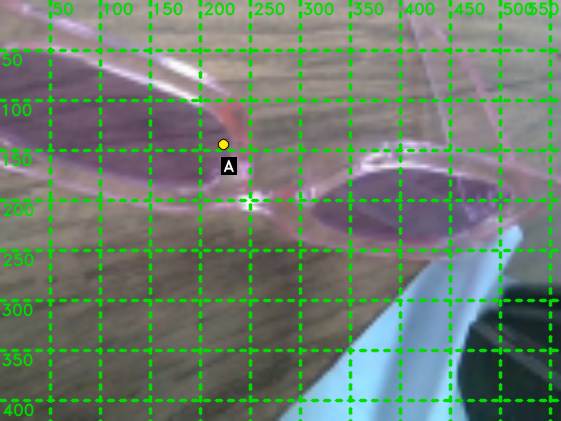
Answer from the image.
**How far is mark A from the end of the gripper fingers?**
About 6.5 cm from mark A.

